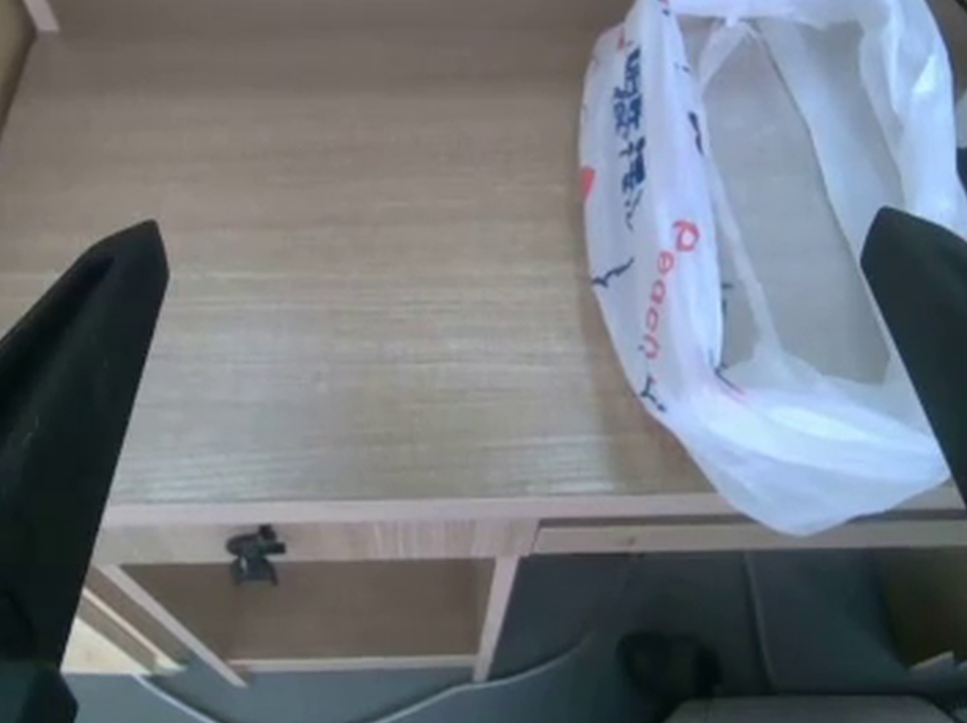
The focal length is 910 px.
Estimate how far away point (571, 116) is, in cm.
56.9
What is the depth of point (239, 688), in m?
1.042
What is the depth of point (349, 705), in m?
1.033
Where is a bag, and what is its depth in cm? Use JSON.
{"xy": [771, 67], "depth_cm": 57.9}
